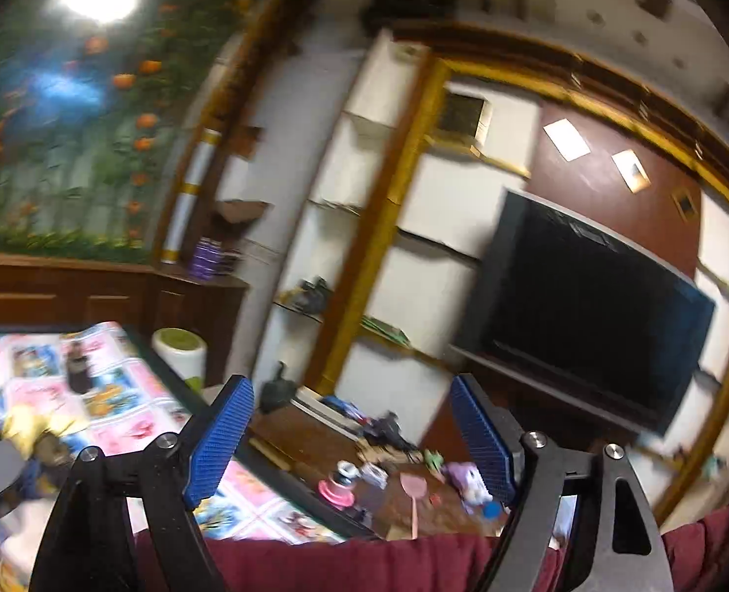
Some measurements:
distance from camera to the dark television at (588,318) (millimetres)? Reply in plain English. The estimated depth of the dark television at (588,318) from the camera is 950 millimetres.
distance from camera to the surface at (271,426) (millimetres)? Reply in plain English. The estimated depth of the surface at (271,426) from the camera is 1166 millimetres.
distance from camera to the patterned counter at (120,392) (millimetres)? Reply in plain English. The estimated depth of the patterned counter at (120,392) from the camera is 421 millimetres.
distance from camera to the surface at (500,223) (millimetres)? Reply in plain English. The estimated depth of the surface at (500,223) from the camera is 1076 millimetres.
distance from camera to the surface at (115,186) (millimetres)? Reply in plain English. The estimated depth of the surface at (115,186) from the camera is 987 millimetres.
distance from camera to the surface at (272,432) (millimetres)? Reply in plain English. The estimated depth of the surface at (272,432) from the camera is 1121 millimetres.
